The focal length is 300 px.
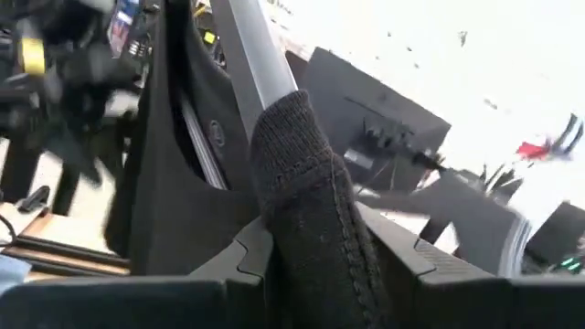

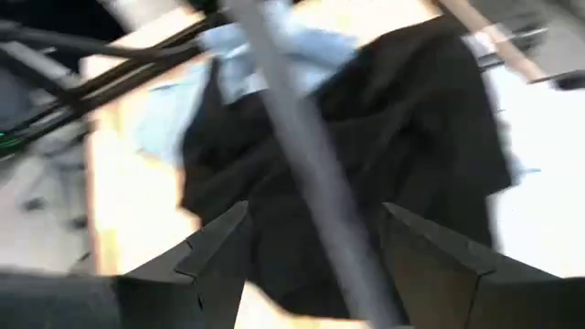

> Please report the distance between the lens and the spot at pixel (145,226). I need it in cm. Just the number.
49.9
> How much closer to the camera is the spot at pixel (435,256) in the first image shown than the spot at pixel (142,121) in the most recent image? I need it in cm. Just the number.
47.5
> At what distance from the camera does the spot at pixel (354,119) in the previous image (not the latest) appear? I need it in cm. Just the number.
103.0
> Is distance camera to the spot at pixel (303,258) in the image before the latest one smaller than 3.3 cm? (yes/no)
no
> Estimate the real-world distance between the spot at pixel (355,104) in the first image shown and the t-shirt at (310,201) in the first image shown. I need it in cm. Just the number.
99.7
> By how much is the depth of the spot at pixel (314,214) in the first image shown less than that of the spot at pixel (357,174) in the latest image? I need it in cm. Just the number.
30.4
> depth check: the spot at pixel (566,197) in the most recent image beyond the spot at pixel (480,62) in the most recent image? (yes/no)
no
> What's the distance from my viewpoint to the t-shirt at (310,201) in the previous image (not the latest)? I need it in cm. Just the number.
7.8
